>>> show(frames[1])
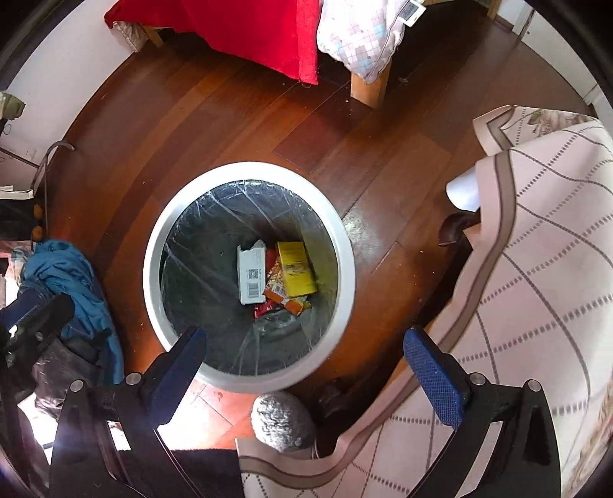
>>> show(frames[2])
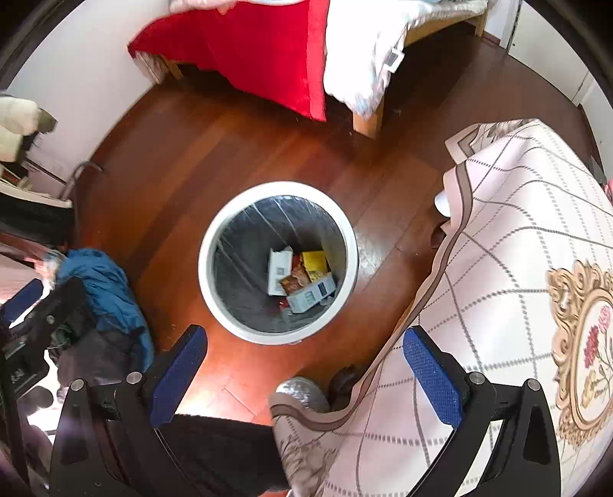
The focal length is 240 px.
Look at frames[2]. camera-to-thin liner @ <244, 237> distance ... 44.6 cm.
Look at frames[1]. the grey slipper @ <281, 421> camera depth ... 39.7 cm.
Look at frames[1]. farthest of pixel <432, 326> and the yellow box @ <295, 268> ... The yellow box @ <295, 268>.
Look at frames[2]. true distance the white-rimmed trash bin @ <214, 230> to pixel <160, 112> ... 119.8 cm.
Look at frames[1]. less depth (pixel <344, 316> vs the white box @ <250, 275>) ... Pixel <344, 316>.
